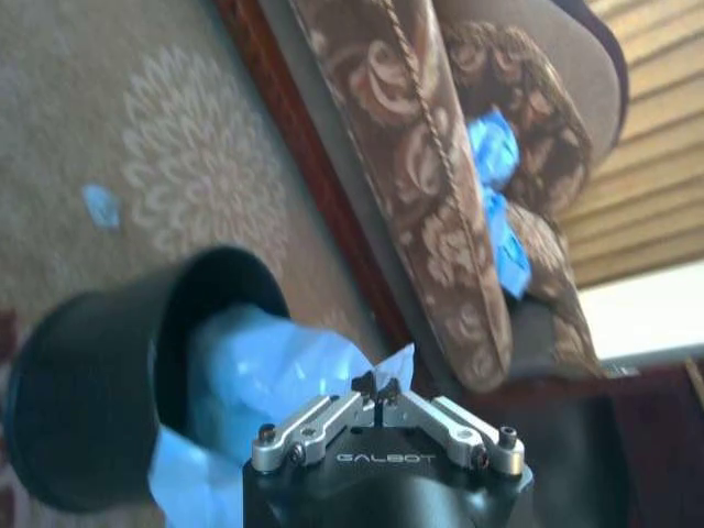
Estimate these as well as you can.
[request] please estimate depth for the surface at (2,466)
[reply] 40.6 cm.
[request] From where this photo was taken, how far away is the tilted-looking trash bin seen at (99,385)?
[reply] 35.9 cm.
[request] What depth would a depth sensor at the camera report for the surface at (552,481)?
[reply] 63.8 cm.
[request] How far off is the surface at (552,481) from the tilted-looking trash bin seen at (99,385)?
[reply] 70.2 cm.
[request] Looking at this photo, what's the depth of the surface at (619,426)?
[reply] 62.8 cm.
[request] In this picture, how far from the camera is the surface at (400,143)?
[reply] 76.3 cm.
